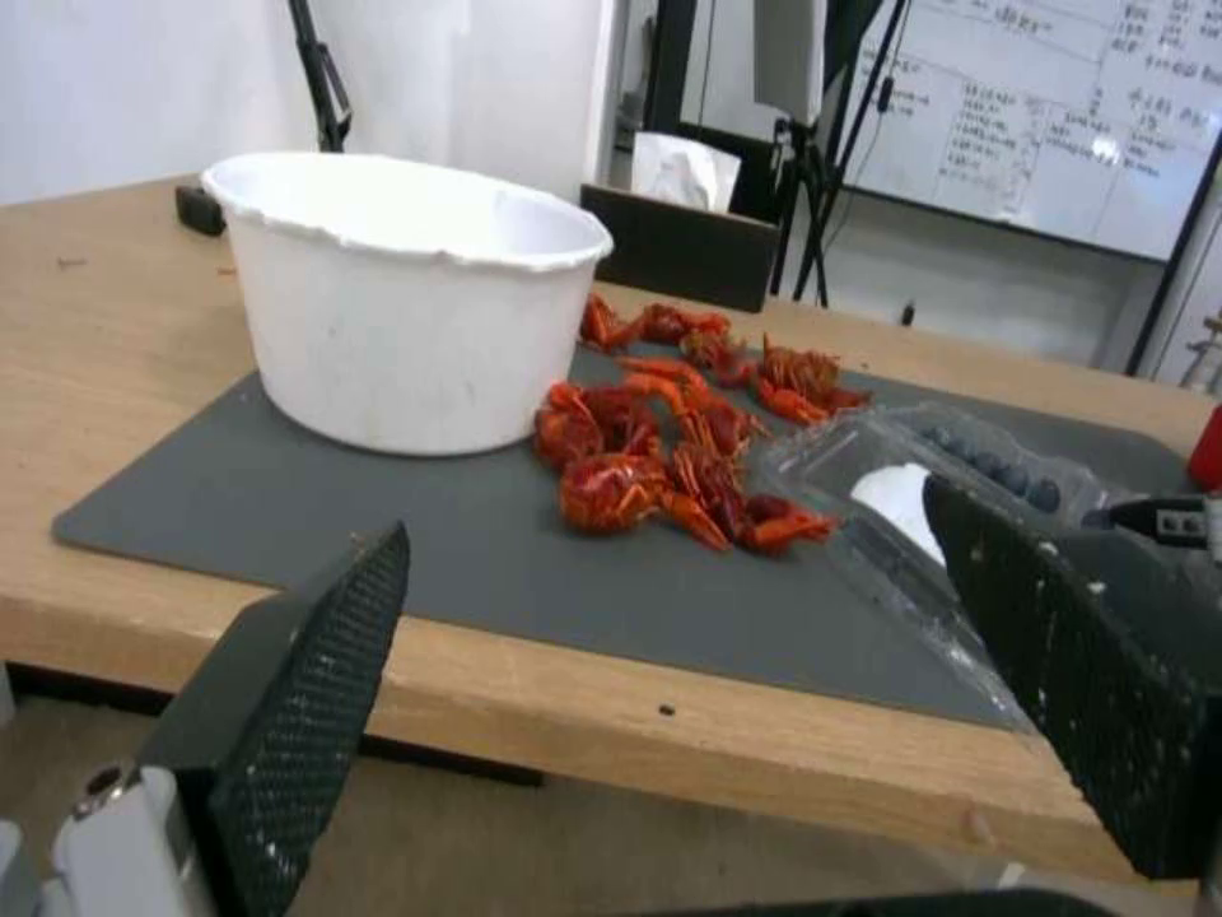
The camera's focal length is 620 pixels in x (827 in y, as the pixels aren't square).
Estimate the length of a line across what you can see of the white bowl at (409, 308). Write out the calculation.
Real size: about 17.5 cm
Edge pixels: (239, 277), (575, 339)
Apparent size = sqrt((575 - 239)^2 + (339 - 277)^2) = 342 px
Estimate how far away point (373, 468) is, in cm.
32.0
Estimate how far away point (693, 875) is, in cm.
107.8
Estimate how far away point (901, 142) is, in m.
2.45
